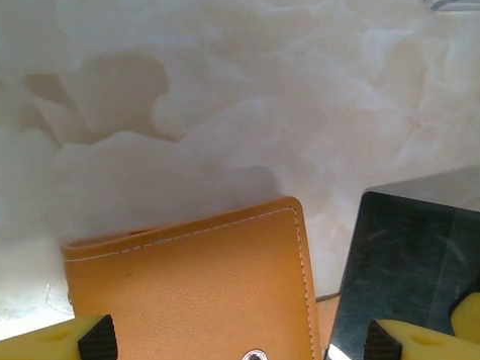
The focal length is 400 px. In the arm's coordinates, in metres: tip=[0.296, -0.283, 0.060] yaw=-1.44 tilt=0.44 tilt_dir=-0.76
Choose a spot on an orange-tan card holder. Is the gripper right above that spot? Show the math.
Orange-tan card holder: pixel (209, 300)
Spot straight below the gripper: (205, 285)
Error right in the image ≈ 0.001 m
Error up in the image ≈ -0.005 m
Image right, in the arm's axes = (cos(yaw), sin(yaw)) = (cos(-1.44), sin(-1.44)) = (0.130, -0.991)
Image up, in the arm's axes = (-sin(yaw), cos(yaw)) = (0.991, 0.130)
Move = error right × image right + error up × image up = 0.001 × (0.130, -0.991) + (-0.005) × (0.991, 0.130) = (-0.005, -0.002) m
Goal = tip + move = (0.296, -0.283) + (-0.005, -0.002) = (0.291, -0.285) m
Distance to move = √((-0.005)² + (-0.002)²) = 0.005 m
Lined up (within 0.02 m)? 0.005 < 0.02, so yes
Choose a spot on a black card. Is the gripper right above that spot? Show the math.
Black card: pixel (420, 254)
Spot straight below the gripper: (205, 285)
Error right in the image ≈ 0.084 m
Error up in the image ≈ 0.001 m
Image right, in the arm's axes = (cos(yaw), sin(yaw)) = (cos(-1.44), sin(-1.44)) = (0.130, -0.991)
Image up, in the arm's axes = (-sin(yaw), cos(yaw)) = (0.991, 0.130)
Move = error right × image right + error up × image up = 0.084 × (0.130, -0.991) + 0.001 × (0.991, 0.130) = (0.012, -0.083) m
Goal = tip + move = (0.296, -0.283) + (0.012, -0.083) = (0.308, -0.366) m
Distance to move = √(0.012² + (-0.083)²) = 0.084 m
Lined up (within 0.02 m)? 0.084 ≥ 0.02, so no
